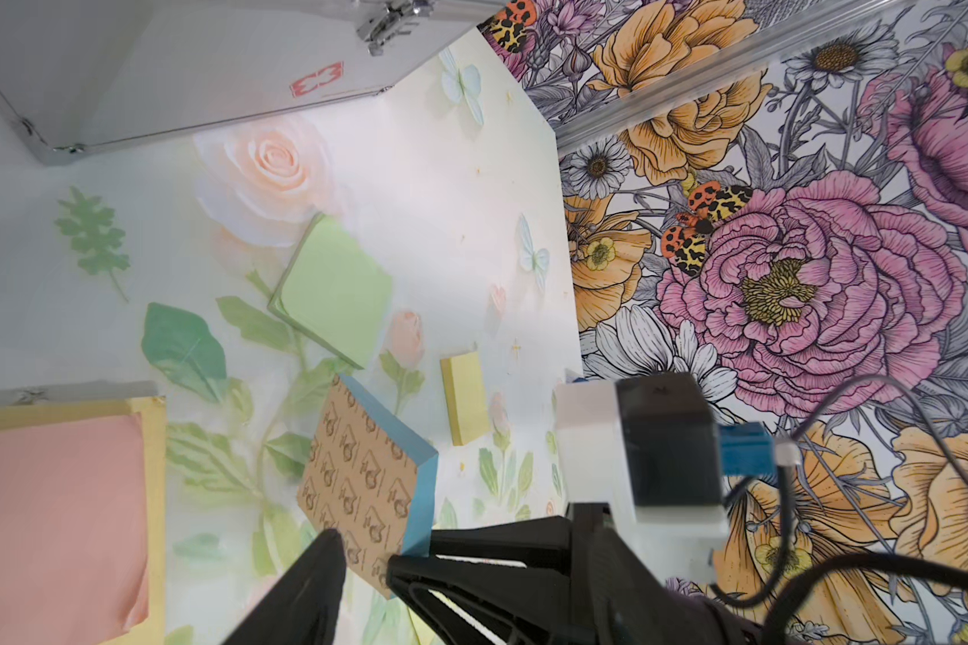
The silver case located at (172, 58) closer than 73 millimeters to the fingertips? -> no
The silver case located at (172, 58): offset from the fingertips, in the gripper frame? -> 106 millimeters left, 107 millimeters up, 100 millimeters forward
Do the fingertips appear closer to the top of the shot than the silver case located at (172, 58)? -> no
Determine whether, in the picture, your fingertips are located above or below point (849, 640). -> above
